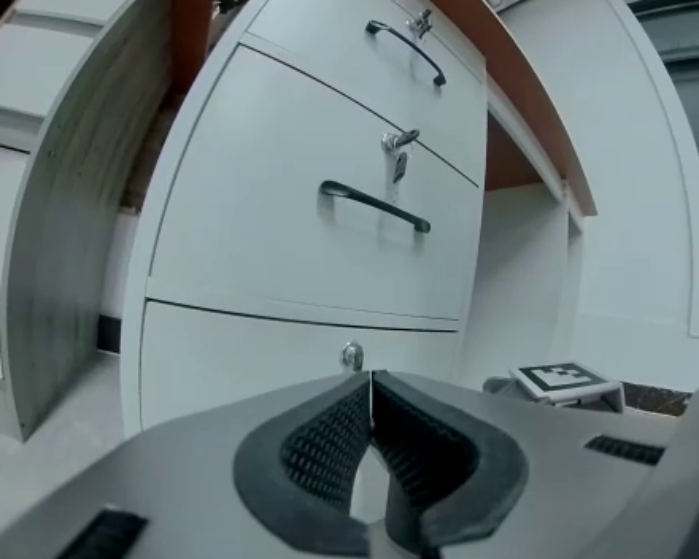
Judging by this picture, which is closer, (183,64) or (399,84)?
(399,84)

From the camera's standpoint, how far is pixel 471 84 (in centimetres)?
25.6

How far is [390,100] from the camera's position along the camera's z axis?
0.19 m

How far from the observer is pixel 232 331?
0.15 m

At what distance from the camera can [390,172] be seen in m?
0.20

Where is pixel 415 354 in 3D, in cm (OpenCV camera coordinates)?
(6.6, 7.8, 23.6)

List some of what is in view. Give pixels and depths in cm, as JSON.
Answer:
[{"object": "bottom drawer", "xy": [245, 356], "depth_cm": 15.6}]

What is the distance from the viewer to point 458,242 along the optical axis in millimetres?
256

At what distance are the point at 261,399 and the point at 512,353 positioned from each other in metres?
0.80

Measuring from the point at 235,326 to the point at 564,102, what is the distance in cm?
169.9

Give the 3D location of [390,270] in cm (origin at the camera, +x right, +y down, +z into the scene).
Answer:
(3.6, -0.7, 20.9)

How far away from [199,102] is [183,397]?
0.632 ft

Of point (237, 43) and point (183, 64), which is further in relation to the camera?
point (183, 64)

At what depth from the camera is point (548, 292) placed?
573mm

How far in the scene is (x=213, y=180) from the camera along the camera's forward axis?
5.25 inches

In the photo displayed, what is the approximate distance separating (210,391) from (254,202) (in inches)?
5.11

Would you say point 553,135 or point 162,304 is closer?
point 162,304

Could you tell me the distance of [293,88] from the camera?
147 millimetres
